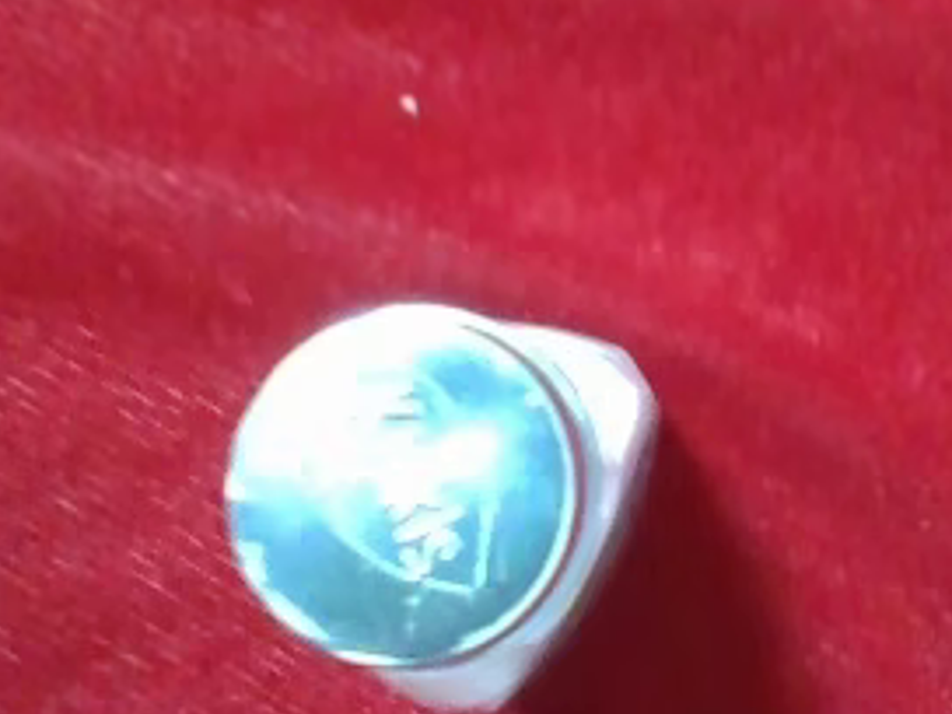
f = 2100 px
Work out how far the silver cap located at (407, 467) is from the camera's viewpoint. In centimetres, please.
18.5cm

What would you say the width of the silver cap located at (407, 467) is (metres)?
0.031m

